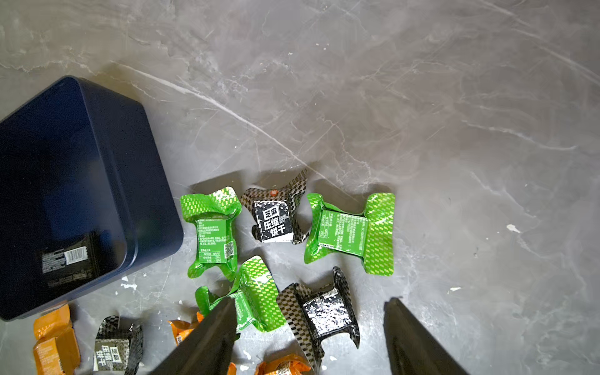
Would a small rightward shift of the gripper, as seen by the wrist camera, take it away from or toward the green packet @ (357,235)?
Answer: Toward.
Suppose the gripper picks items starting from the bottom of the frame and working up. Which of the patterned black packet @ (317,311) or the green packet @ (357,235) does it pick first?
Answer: The patterned black packet.
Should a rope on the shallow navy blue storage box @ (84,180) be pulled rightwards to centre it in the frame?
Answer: Yes.
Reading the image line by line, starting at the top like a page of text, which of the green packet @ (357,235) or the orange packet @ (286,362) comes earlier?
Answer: The green packet.
